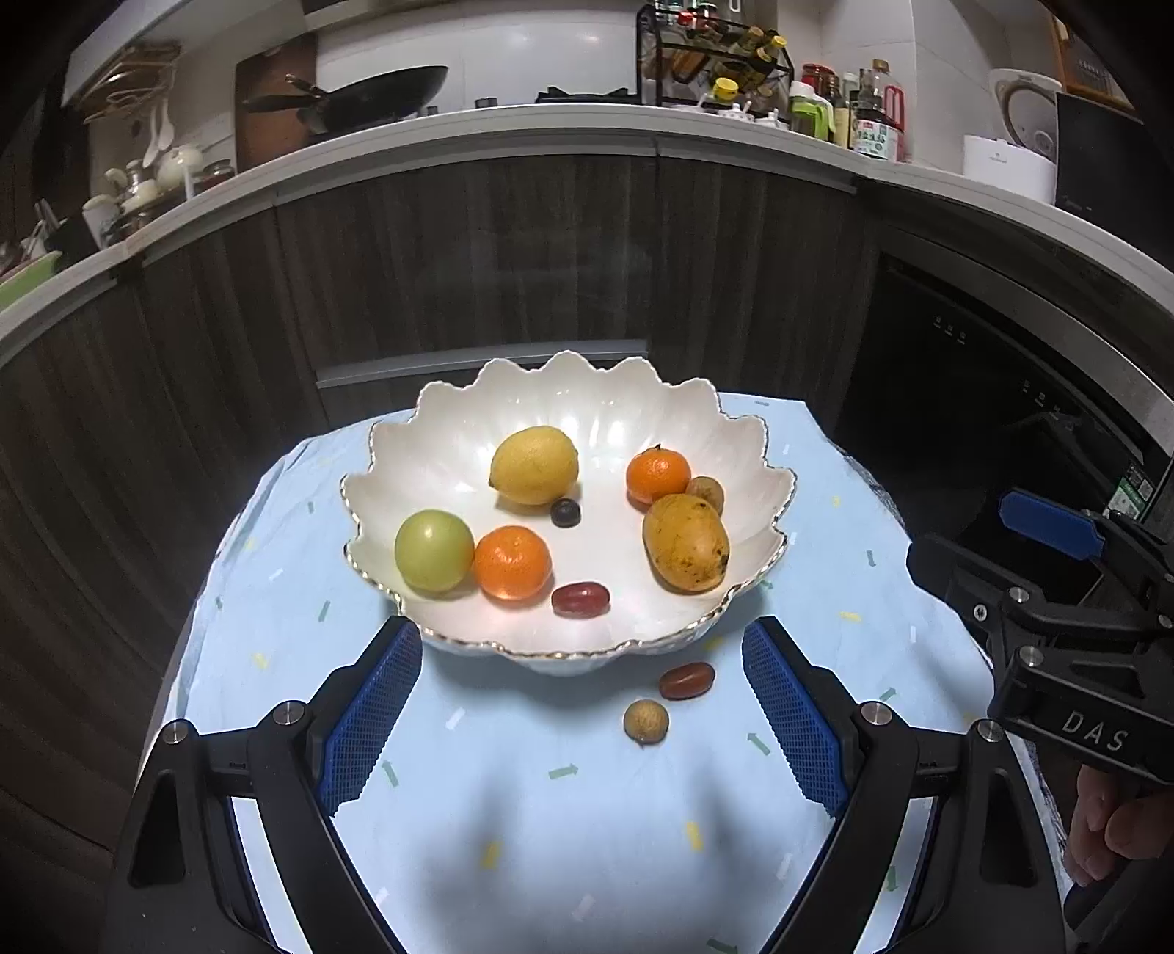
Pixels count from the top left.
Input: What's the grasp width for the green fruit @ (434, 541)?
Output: I'd estimate 0.045 m.
